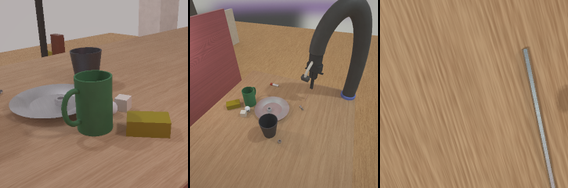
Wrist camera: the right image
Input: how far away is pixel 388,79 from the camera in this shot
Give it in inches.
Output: Somewhere near 7.9 in.
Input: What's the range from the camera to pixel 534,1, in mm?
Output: 187 mm, roughly.
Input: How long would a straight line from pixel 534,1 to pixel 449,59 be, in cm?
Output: That's roughly 4.4 cm.
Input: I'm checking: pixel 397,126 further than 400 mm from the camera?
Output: no
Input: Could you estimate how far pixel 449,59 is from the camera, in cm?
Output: Maybe 19.6 cm.
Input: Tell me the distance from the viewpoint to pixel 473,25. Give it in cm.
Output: Estimated at 19.1 cm.
